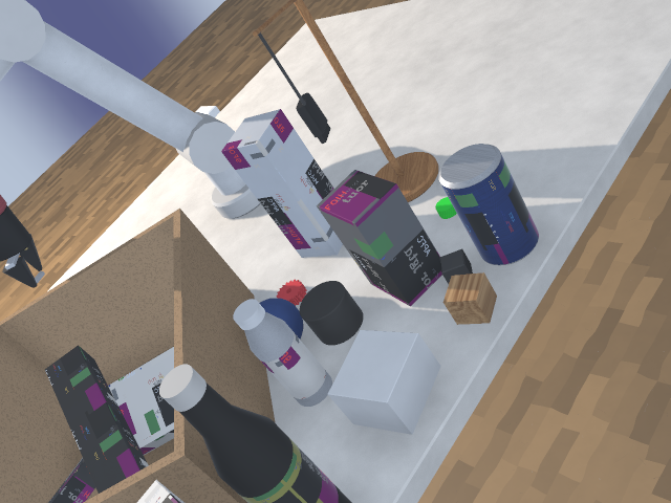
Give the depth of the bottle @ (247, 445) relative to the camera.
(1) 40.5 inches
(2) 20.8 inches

2

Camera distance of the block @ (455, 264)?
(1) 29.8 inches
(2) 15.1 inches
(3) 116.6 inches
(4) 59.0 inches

1

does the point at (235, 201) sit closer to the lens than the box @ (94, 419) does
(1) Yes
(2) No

2

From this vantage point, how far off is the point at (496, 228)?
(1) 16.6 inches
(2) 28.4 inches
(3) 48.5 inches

2

